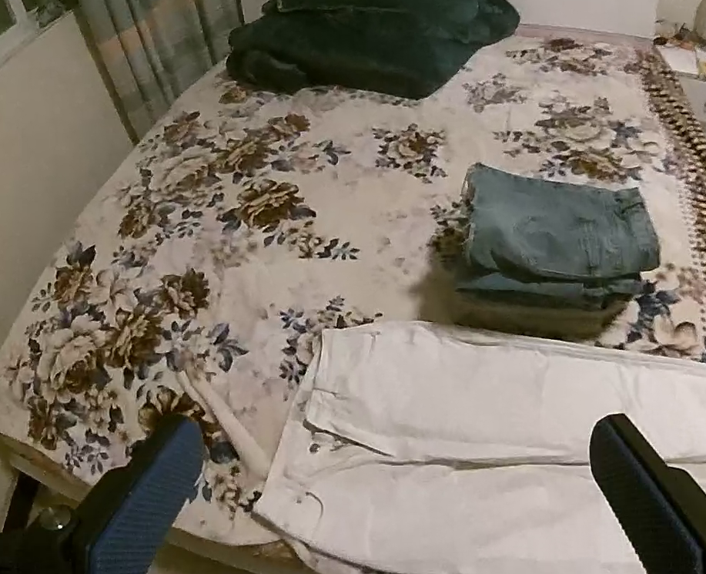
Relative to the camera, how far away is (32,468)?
87.3 cm

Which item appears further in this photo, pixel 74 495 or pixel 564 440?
pixel 74 495

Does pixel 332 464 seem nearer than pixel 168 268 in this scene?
Yes

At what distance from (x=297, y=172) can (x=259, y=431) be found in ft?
2.10

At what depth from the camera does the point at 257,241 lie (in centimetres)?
100.3

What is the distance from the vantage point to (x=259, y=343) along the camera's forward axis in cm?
84.4

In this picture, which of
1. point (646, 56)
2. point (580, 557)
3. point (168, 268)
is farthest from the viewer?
point (646, 56)

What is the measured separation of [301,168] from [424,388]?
655 mm

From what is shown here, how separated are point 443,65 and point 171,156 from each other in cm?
86.2

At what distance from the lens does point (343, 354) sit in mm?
777

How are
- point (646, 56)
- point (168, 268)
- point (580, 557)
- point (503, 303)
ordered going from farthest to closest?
point (646, 56), point (168, 268), point (503, 303), point (580, 557)

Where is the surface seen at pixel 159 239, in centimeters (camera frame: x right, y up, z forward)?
(-46.2, 11.0, 106.1)

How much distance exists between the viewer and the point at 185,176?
1197 mm

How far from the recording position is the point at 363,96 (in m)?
1.32

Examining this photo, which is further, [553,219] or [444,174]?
[444,174]

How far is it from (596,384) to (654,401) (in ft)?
0.34

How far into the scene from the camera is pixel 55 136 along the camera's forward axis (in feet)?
4.21

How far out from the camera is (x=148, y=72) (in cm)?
148.7

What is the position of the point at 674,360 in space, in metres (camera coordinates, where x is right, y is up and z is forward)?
(0.533, -0.128, 0.654)

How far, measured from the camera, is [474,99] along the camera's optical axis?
4.083ft

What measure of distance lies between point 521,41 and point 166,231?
4.456 ft

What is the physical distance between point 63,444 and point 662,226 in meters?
1.31

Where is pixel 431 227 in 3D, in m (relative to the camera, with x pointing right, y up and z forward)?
(0.160, 0.121, 0.957)
